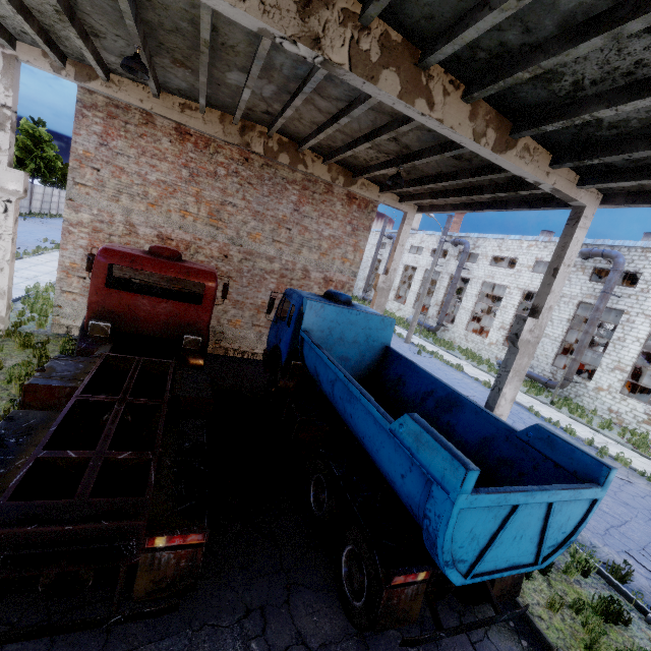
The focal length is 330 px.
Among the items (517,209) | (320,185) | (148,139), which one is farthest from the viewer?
(320,185)

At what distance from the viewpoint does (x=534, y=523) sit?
162 inches

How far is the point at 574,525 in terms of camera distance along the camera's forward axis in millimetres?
4531

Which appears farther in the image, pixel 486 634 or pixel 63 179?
pixel 63 179

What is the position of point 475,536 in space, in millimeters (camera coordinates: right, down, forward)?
(1722, 2423, 3736)

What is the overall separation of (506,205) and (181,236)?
1071cm

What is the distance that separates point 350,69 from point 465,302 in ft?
104

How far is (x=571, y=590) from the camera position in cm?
646

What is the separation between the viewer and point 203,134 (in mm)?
10945

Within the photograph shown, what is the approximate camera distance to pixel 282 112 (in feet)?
29.4

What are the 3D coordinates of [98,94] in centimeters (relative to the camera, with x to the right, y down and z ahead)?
(-679, -691, 973)

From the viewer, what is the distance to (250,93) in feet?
28.1

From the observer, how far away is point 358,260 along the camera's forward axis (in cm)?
1426

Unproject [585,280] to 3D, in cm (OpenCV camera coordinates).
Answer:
(1889, -329, 2366)

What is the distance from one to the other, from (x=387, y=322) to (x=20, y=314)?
1271 cm

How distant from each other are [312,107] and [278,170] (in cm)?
390

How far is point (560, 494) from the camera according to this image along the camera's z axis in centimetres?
407

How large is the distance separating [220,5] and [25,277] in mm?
17785

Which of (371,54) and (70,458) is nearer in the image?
(70,458)

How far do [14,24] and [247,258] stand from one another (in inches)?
311

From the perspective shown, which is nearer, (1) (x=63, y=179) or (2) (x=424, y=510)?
(2) (x=424, y=510)

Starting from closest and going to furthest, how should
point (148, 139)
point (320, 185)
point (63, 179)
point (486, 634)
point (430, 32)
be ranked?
point (430, 32), point (486, 634), point (148, 139), point (320, 185), point (63, 179)

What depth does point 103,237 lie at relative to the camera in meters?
10.8
